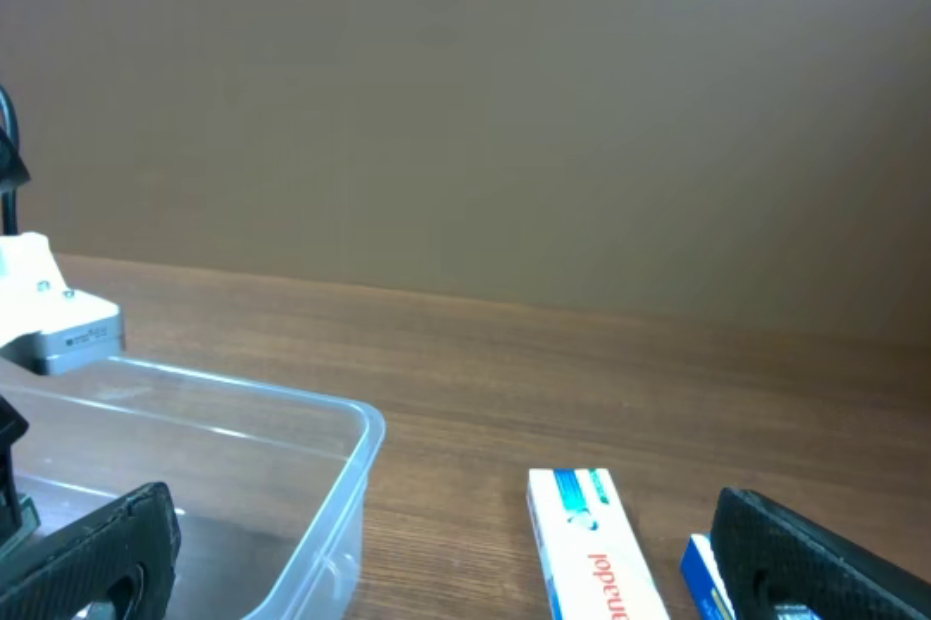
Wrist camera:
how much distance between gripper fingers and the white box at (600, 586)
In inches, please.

Approx. 8.8 inches

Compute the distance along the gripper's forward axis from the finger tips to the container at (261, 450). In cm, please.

Approx. 18.4 centimeters

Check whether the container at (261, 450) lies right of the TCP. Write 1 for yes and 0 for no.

0

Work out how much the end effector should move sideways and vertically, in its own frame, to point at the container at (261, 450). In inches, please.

Left 4.5 inches and down 5.3 inches

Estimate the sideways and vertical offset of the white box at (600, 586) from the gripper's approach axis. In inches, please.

Right 2.7 inches and down 6.8 inches

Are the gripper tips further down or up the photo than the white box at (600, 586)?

Up

